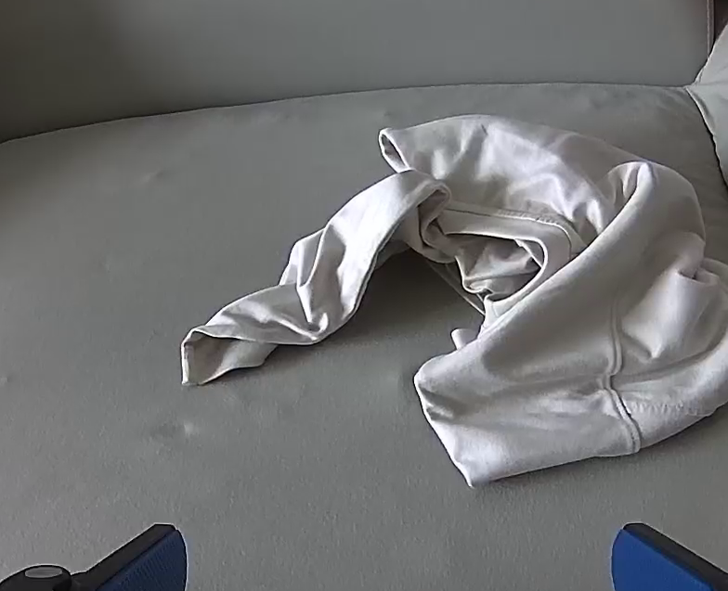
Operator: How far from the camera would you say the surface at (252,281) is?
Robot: About 473 mm from the camera.
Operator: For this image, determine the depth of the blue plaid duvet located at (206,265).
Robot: I don't see any blue plaid duvet in this image.
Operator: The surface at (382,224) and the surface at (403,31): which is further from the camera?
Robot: My answer is the surface at (403,31).
